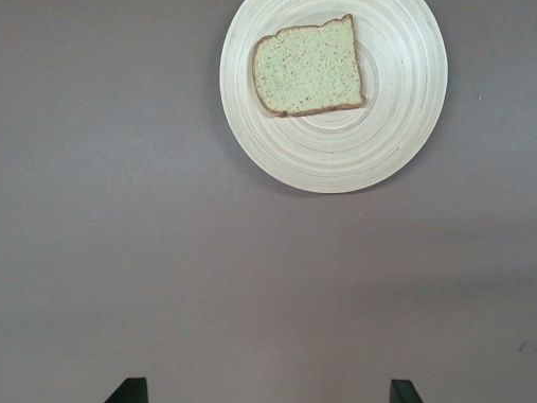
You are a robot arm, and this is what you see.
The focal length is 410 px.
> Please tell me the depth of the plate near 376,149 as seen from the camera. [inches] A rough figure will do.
Approx. 23 inches.
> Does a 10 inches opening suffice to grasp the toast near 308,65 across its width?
Yes.
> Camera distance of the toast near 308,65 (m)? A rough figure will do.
Approx. 0.54 meters.
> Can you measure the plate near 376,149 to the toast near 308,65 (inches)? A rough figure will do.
Approx. 6 inches.
